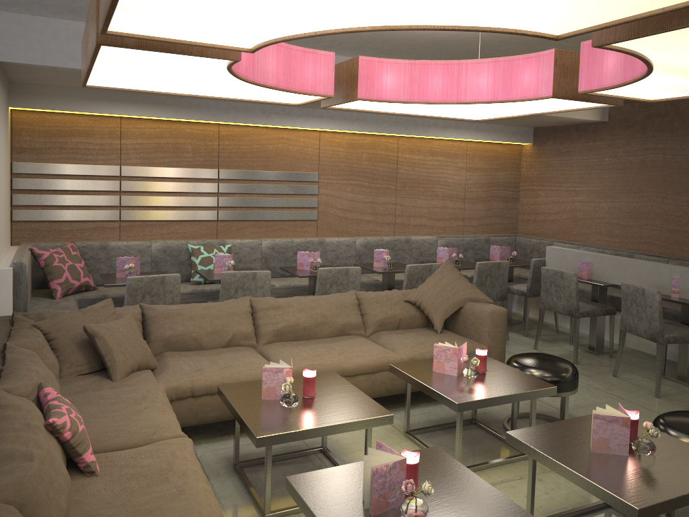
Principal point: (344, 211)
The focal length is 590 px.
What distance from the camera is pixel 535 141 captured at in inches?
288

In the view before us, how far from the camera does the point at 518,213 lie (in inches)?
298

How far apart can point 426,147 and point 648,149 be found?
7.51ft

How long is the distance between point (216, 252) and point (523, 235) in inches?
149

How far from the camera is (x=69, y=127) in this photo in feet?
17.2

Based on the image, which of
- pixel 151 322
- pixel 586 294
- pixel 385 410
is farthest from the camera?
pixel 586 294

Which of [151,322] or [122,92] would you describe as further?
[122,92]

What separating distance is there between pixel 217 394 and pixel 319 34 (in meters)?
2.26

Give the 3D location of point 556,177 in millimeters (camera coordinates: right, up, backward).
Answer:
(2496, 403, -6995)

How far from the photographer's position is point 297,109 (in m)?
5.96

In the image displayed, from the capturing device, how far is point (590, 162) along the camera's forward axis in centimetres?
655

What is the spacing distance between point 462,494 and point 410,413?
1.77m

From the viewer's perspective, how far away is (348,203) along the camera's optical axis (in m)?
6.49

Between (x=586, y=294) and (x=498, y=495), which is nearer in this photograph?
(x=498, y=495)

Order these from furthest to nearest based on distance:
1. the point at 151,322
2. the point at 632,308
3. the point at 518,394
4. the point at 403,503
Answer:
1. the point at 632,308
2. the point at 151,322
3. the point at 518,394
4. the point at 403,503

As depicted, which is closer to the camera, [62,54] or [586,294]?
[62,54]

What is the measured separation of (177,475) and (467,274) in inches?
191

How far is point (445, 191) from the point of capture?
23.1 feet

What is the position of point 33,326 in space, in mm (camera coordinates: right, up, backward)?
(-1638, -604, -3137)

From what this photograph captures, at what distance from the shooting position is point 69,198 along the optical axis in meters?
5.26

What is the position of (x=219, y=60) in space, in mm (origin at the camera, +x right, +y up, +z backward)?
(-457, 551, -2166)

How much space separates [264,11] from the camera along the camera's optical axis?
1503 millimetres

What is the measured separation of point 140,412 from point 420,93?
207 cm
